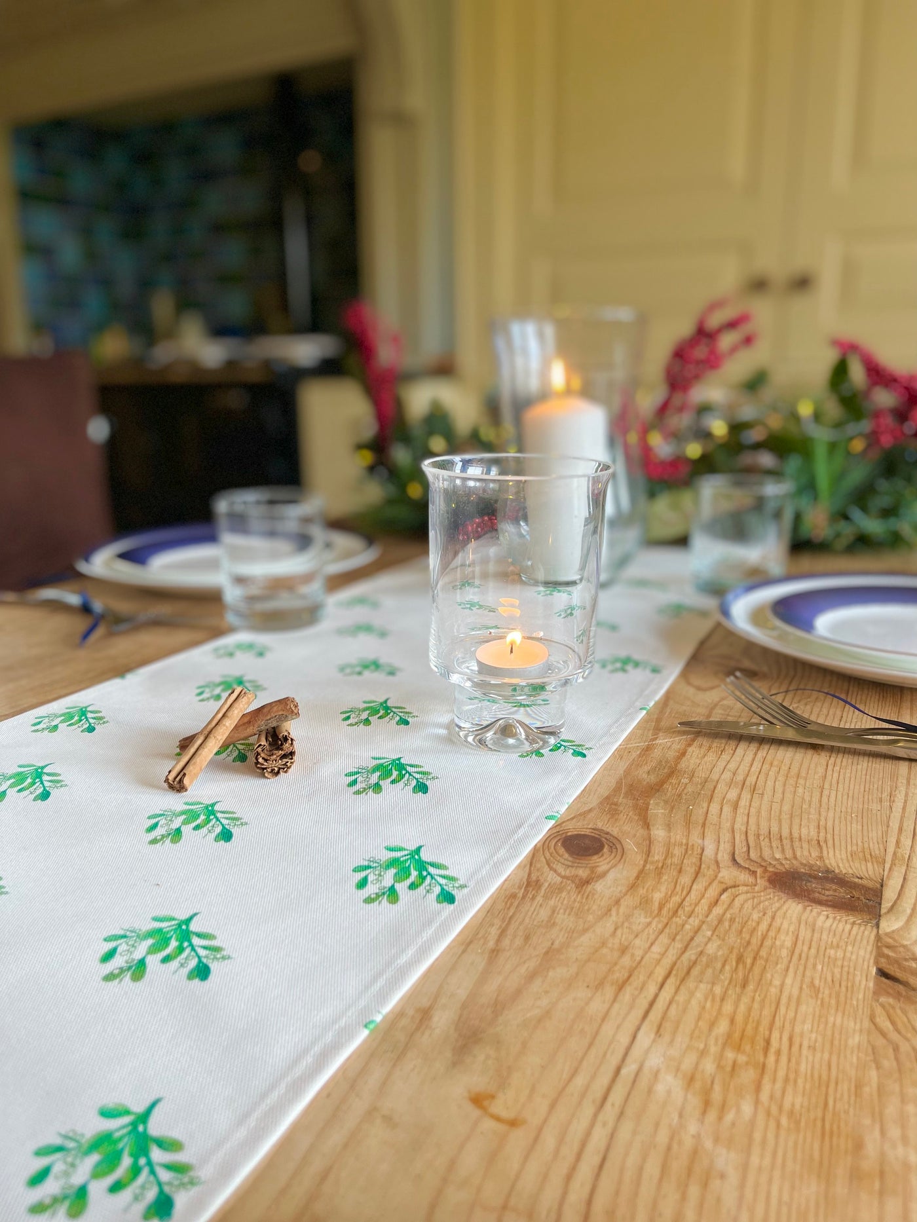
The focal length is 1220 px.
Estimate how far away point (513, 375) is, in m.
1.030
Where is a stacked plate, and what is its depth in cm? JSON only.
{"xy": [196, 558], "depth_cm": 107.9}
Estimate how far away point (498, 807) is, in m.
0.577
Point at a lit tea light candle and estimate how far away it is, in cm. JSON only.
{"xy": [513, 657], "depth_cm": 63.1}
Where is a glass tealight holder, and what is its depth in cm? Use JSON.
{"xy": [513, 589], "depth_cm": 63.1}
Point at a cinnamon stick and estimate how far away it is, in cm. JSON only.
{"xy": [255, 722], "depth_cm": 63.4}
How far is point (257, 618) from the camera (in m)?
0.866
